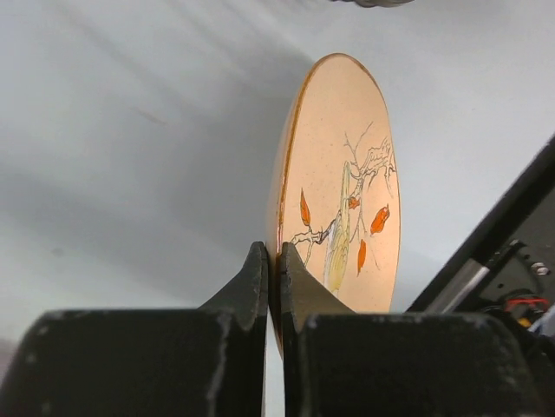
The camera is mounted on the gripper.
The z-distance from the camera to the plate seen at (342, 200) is 20.8 cm.
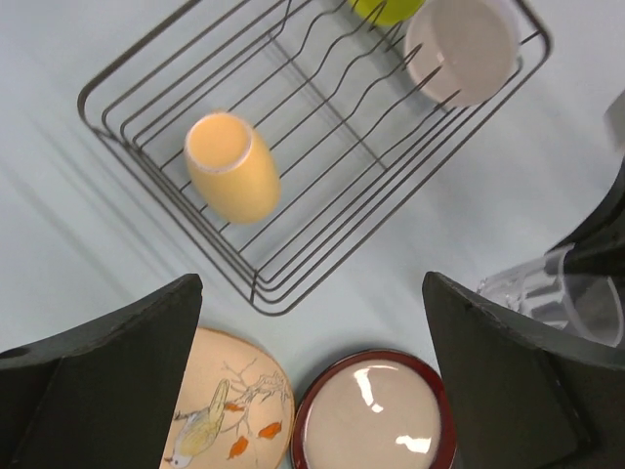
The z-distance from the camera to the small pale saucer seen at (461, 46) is 40.2 cm.
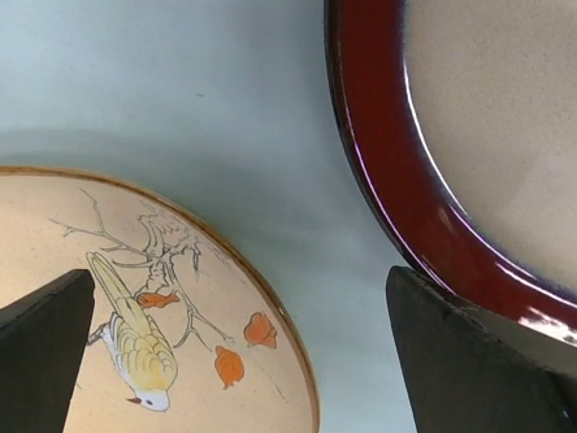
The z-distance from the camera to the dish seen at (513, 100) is 13.0 cm.
